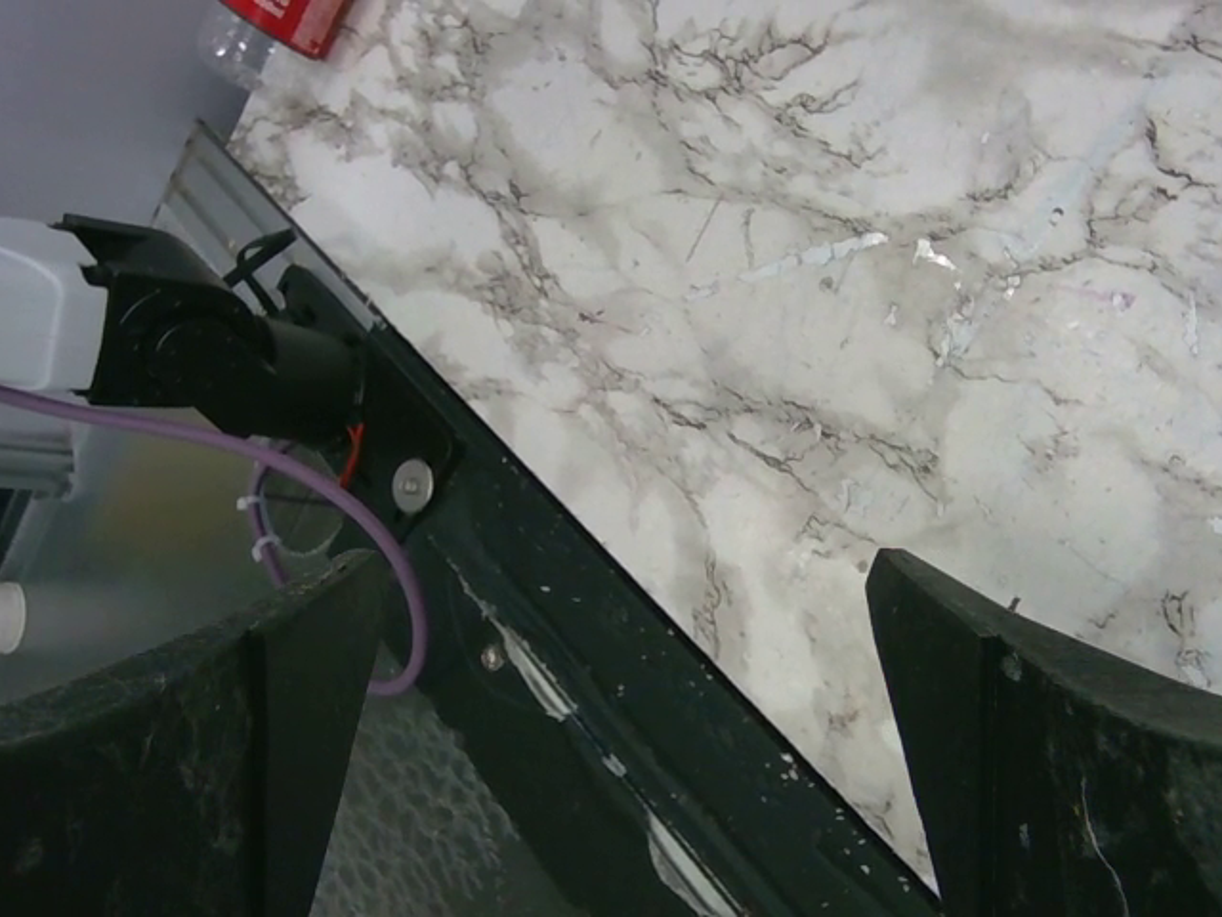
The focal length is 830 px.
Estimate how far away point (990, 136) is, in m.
0.295
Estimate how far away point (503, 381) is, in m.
0.413
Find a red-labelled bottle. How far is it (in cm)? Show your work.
Position in the image: (228, 39)
Opposite edges: (199, 44), (333, 44)
Size in the image = 333 - 199 = 134 px
Real size ≈ 7.7 cm
Distance from the camera = focal length * real size / size in the image = 830 * 7.7 / 134 = 47.7 cm
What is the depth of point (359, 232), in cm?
48.9
